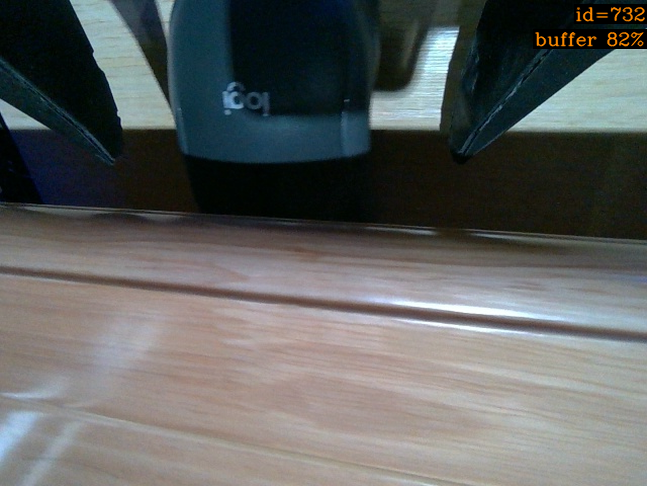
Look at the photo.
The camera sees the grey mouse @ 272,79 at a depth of 0.090 metres.
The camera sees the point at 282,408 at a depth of 0.081 metres.
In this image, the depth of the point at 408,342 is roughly 0.063 metres.
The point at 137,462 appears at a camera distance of 0.112 metres.
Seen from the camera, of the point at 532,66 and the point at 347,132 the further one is the point at 347,132.
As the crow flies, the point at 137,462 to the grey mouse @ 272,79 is 0.109 metres.
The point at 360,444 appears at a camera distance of 0.083 metres.
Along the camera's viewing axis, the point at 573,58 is 0.065 metres out.
